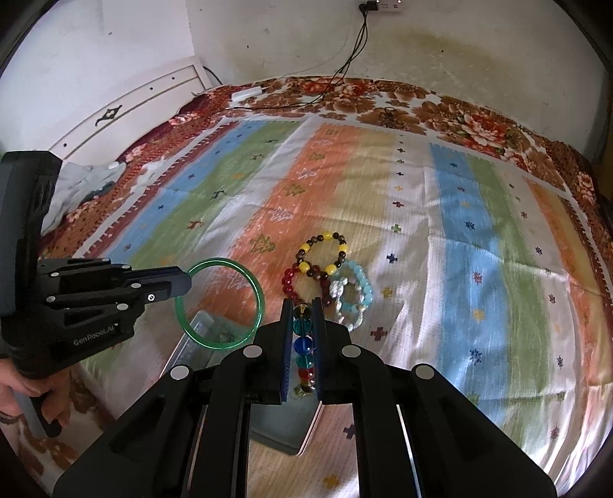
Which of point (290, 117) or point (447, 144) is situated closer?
point (447, 144)

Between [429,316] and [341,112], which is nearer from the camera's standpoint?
[429,316]

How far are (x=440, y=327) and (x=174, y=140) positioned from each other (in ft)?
2.956

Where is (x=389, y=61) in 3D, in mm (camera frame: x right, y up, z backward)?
(335, 760, -671)

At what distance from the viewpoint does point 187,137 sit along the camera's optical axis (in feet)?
2.241

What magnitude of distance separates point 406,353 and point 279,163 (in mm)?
445

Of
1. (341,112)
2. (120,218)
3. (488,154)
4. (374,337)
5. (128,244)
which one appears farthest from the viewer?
(341,112)

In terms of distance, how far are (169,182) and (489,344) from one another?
2.306ft

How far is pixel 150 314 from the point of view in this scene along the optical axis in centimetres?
27.1

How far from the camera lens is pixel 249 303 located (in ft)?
0.944

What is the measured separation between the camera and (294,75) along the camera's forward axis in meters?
0.867

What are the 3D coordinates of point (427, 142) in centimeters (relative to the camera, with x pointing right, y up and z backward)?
(34.7, 30.9, -55.4)

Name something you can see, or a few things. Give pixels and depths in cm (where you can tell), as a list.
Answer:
- open metal tin [284, 429]: 18.6 cm
- multicoloured bead bracelet [305, 345]
- pale blue bracelet [359, 285]

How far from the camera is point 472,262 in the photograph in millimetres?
292

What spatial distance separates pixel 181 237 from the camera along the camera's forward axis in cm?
37.0

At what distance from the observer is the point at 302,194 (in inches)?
16.67

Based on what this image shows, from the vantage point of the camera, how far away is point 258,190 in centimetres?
44.1

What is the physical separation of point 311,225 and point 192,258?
0.196 metres
